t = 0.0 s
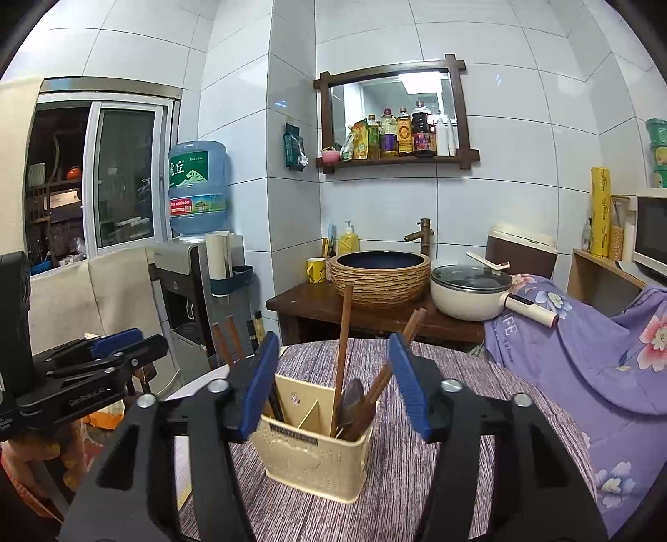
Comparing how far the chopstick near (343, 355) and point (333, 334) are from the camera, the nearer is the chopstick near (343, 355).
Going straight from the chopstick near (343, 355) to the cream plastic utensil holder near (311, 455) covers 0.12 metres.
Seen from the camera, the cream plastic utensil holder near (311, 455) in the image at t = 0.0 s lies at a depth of 0.21 metres.
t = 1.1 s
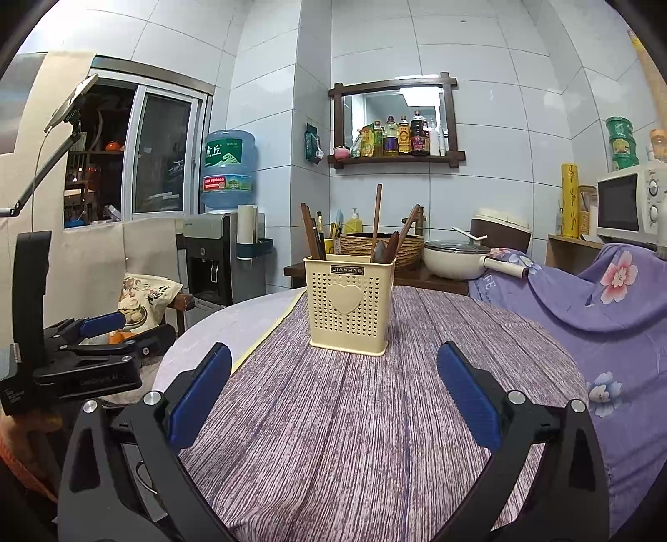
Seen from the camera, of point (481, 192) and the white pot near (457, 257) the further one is point (481, 192).
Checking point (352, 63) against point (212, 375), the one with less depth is point (212, 375).
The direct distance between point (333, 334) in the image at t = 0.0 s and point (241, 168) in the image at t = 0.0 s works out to 0.84 metres.
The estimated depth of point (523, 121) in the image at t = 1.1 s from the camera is 0.93 metres.
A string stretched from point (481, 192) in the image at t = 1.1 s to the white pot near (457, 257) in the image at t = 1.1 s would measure 0.56 metres.
